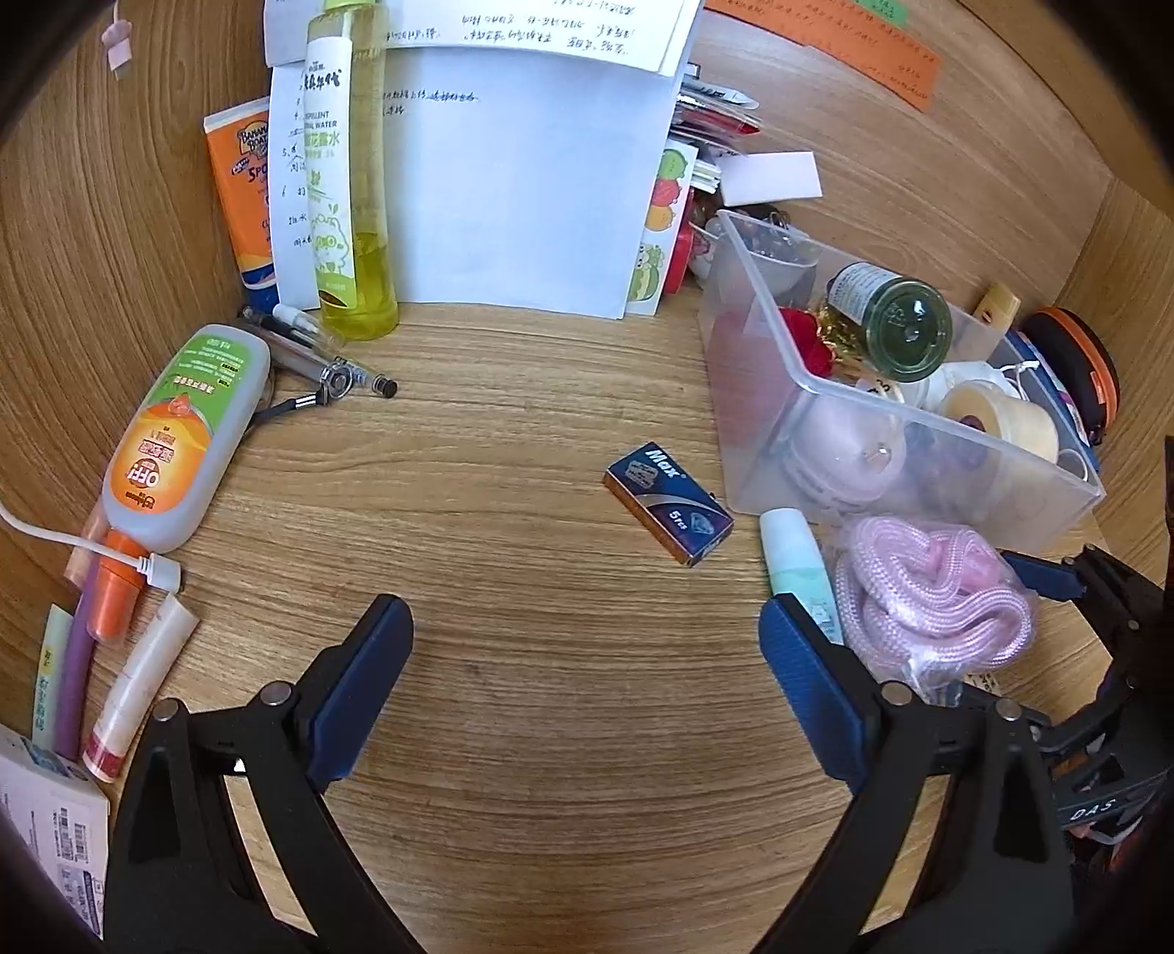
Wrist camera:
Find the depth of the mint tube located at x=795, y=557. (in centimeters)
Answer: 15.3 cm.
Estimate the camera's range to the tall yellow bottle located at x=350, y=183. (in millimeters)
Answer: 148 mm.
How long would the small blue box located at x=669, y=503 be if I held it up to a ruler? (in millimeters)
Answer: 50 mm.
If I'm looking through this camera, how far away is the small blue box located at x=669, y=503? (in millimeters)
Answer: 168 mm.
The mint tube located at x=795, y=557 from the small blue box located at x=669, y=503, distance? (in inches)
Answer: 2.1 in.
